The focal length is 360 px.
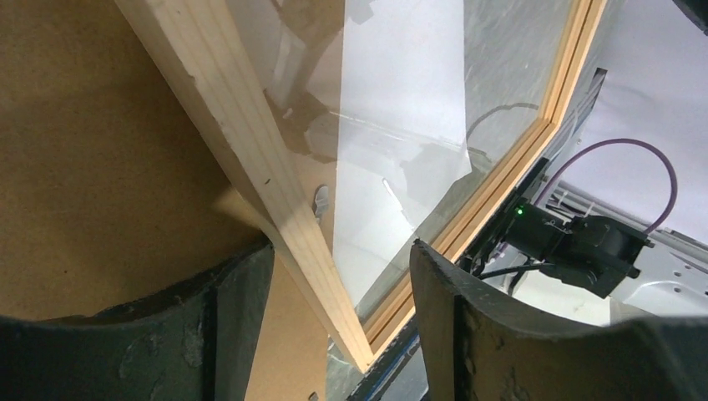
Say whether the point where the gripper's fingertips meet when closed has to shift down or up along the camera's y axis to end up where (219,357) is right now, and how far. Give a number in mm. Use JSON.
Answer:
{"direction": "down", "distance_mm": 23}

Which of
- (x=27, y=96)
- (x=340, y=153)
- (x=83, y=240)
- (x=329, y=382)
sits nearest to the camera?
(x=27, y=96)

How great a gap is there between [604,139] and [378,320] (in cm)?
60.1

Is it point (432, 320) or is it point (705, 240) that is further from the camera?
point (705, 240)

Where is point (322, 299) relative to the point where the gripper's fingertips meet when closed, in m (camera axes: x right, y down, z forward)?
(-0.008, 0.029, 0.023)

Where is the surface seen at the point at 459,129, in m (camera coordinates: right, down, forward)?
(0.074, -0.051, 0.249)

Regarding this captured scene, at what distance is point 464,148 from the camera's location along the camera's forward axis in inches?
10.75

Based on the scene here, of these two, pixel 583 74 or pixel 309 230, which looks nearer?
pixel 309 230

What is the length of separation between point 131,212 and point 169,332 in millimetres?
49

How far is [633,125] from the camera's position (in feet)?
1.94

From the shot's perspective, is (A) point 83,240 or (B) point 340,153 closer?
(A) point 83,240

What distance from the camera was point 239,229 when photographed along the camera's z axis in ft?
0.45

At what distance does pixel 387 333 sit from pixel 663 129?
22.82 inches

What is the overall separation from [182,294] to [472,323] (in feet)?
0.22

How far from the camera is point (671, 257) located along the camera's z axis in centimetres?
40.4

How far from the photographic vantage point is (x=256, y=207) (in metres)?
0.12

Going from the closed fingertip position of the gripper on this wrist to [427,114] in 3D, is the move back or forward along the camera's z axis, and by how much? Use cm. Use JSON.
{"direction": "forward", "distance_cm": 5.5}

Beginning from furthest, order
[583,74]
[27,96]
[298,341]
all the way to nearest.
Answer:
[583,74] → [298,341] → [27,96]

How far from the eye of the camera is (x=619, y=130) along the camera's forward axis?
0.61 metres

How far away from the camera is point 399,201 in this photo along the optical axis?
0.766 ft

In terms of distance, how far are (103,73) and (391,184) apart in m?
0.15

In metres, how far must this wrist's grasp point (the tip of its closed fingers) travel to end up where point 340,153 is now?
0.04

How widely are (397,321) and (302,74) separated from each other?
0.750 feet

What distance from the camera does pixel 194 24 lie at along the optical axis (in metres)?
0.07

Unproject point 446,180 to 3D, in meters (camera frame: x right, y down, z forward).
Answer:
(0.071, -0.017, 0.275)

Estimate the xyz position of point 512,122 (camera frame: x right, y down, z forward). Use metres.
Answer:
(0.146, -0.074, 0.328)

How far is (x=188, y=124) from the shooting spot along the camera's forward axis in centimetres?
10.3
